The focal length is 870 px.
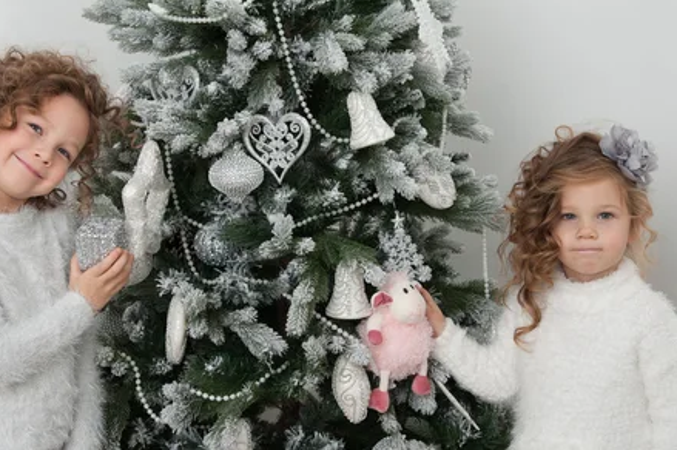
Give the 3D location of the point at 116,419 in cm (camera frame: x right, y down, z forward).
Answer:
(-37, 33, 145)

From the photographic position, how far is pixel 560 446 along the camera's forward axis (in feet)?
4.59

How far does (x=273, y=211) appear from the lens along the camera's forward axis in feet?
4.43

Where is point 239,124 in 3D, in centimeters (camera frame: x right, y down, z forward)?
(-15, -15, 131)

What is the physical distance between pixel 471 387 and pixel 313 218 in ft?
1.34

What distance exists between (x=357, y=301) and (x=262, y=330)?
15 cm

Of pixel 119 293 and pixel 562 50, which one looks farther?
pixel 562 50

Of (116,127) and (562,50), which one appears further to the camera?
(562,50)

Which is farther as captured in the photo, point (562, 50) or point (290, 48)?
point (562, 50)

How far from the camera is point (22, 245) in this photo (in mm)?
1365

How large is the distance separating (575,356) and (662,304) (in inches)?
6.5

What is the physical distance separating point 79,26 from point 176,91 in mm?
797

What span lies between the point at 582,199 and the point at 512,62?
75 centimetres

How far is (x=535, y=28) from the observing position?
2.06 m

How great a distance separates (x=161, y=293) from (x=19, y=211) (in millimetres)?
269

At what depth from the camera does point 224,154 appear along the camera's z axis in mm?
1319

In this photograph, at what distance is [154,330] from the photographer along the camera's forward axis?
1.48m

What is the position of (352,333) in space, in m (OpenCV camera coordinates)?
(0.02, 0.18, 1.41)

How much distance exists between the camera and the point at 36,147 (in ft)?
4.39

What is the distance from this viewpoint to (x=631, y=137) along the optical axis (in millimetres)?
1426

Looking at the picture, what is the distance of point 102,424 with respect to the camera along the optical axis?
141 cm
